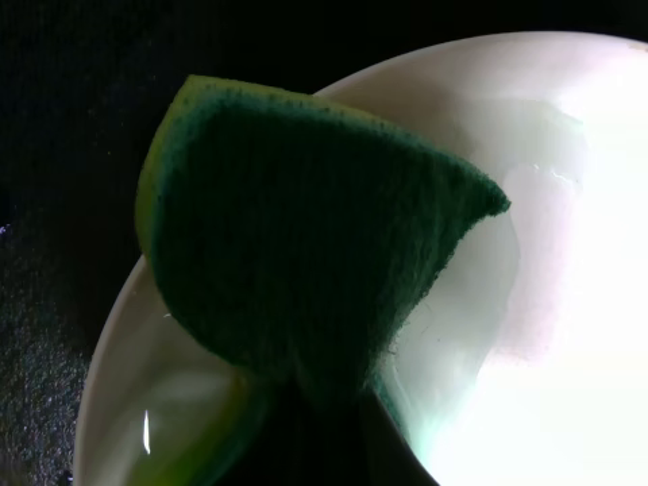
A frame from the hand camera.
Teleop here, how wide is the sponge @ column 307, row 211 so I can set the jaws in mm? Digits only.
65
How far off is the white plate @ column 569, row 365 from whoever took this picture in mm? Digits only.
114
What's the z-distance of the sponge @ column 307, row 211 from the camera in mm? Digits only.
86
